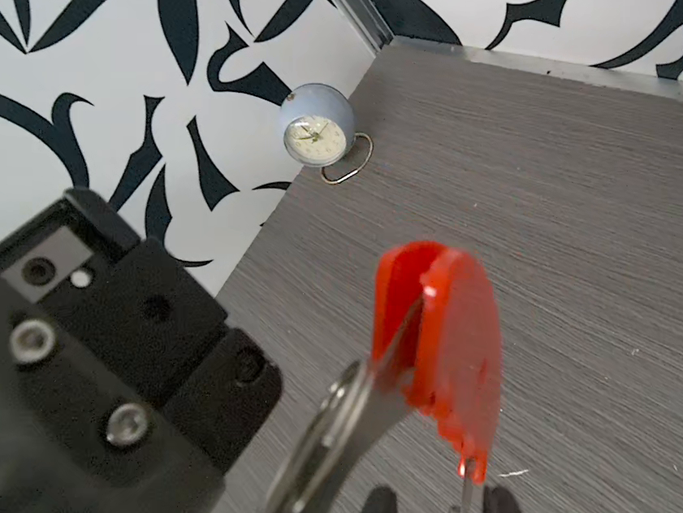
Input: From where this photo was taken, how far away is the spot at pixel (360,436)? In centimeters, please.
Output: I'd estimate 8.1 centimeters.
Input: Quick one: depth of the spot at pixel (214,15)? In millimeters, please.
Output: It's about 668 millimeters away.
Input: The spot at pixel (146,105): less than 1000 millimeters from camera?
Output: Yes
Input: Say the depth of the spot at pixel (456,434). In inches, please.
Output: 4.2 inches, roughly.
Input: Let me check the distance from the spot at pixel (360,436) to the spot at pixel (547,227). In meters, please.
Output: Best guess: 0.432 meters.
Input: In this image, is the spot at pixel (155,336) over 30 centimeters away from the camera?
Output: No
